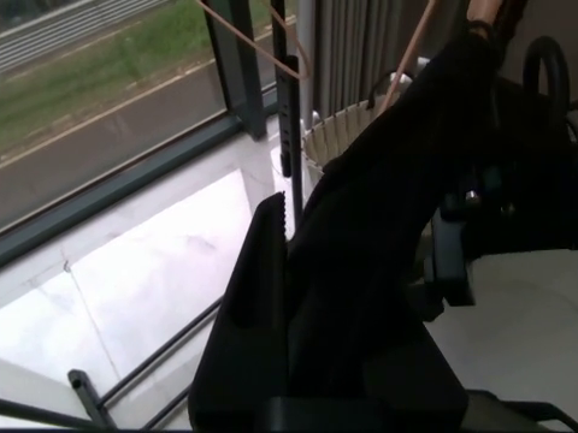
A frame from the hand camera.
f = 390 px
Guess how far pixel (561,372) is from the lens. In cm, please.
108.7 cm
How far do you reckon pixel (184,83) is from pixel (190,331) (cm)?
87.7 cm
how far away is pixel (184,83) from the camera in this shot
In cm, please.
141.9 cm
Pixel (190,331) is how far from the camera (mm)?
1156 mm
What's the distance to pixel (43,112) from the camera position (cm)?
115.9 cm
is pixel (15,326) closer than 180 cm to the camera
Yes
